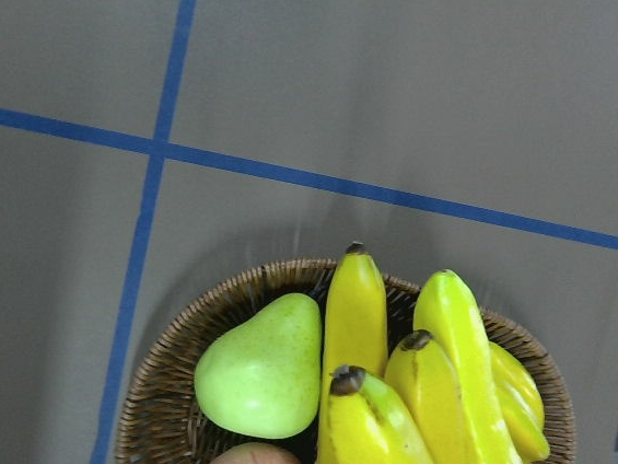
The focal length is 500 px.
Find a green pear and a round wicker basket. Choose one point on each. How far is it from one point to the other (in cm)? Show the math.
Green pear: pixel (259, 373), depth ≈ 28.0 cm
Round wicker basket: pixel (166, 440), depth ≈ 33.1 cm
Difference across the image ≈ 8.4 cm
Depth difference = 33.1 − 28.0 = 5.1 cm
Distance = √(difference across the image² + depth difference²) = √(8.4² + 5.1²) = 9.8 cm
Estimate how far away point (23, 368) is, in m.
0.325
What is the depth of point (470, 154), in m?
0.370
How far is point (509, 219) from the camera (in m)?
0.379
